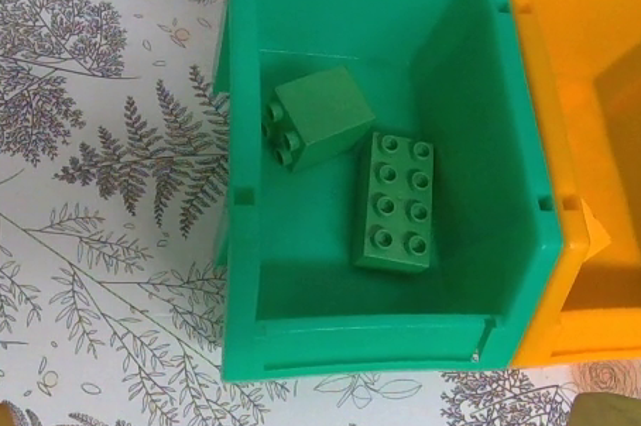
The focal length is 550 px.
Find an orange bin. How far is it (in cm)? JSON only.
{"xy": [621, 41], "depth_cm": 29.1}
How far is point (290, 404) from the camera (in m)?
0.24
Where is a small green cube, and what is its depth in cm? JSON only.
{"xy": [318, 114], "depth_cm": 24.9}
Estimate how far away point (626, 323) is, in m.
0.24
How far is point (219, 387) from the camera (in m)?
0.23
